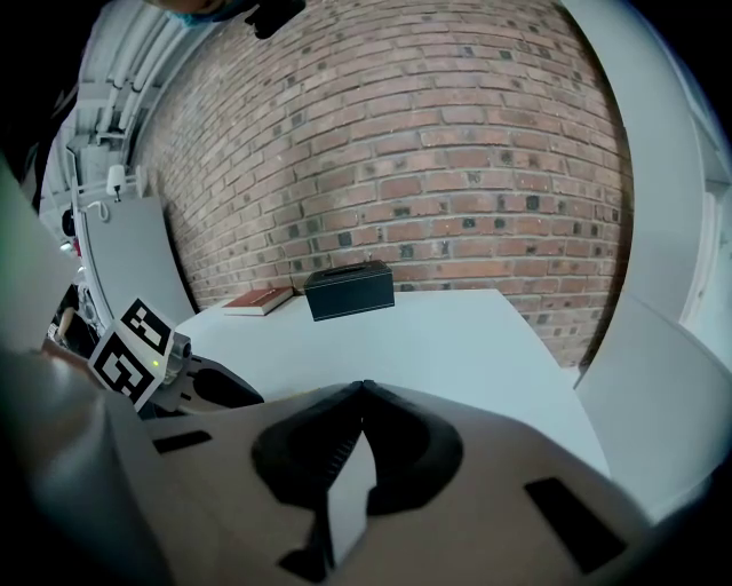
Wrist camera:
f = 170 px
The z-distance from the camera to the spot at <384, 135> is 34.7 centimetres.
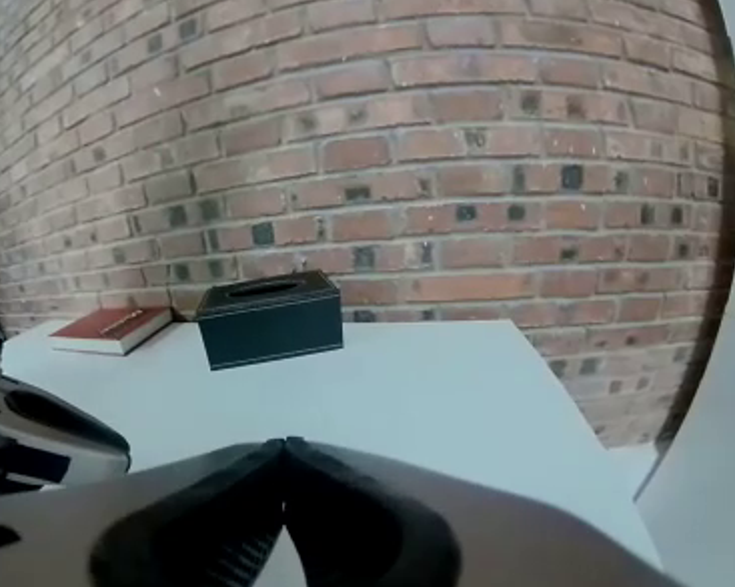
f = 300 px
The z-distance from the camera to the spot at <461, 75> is 41.1 centimetres.
